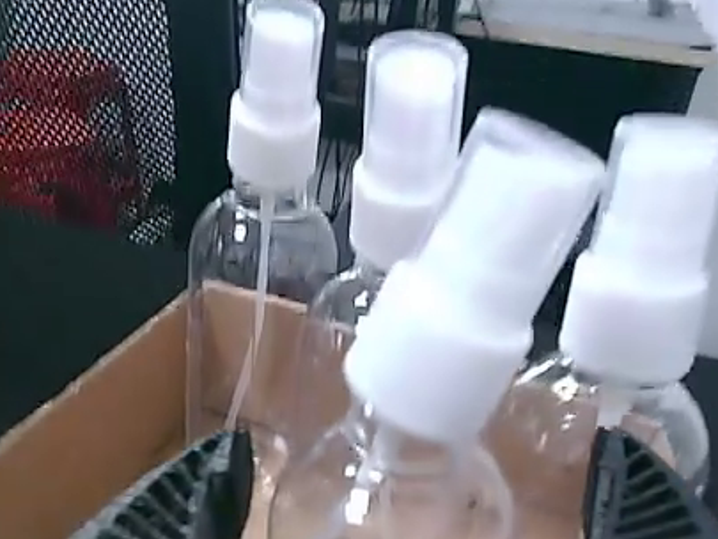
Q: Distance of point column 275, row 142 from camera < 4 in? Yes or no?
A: no
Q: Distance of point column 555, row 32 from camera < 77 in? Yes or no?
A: yes
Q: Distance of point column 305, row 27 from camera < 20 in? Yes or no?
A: yes
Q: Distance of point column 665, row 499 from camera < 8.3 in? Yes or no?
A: yes
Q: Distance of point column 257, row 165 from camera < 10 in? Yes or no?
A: yes
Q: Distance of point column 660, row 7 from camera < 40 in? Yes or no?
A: no
